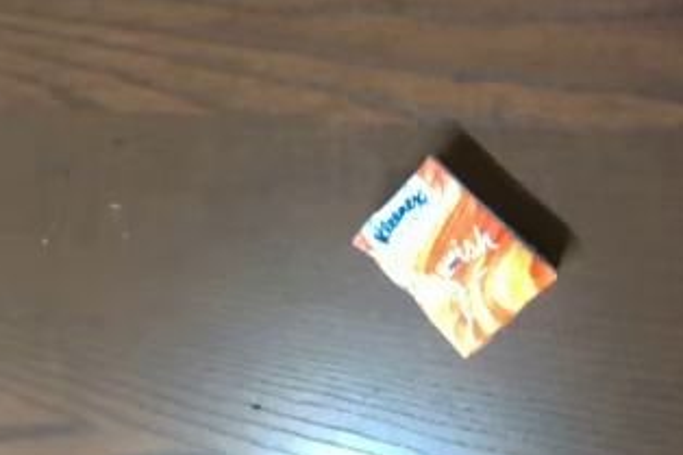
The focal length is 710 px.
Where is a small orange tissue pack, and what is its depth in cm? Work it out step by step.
Position in the image: (440, 242)
Endpoints: (394, 197), (514, 317)
Apparent size = sqrt((514 - 394)^2 + (317 - 197)^2) = 170 px
Actual size ≈ 7.0 cm
Distance from the camera = focal length * actual size / apparent size = 710 * 7.0 / 170 = 29.2 cm
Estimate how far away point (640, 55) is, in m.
0.292
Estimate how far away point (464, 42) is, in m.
0.318
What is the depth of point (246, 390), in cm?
37.0
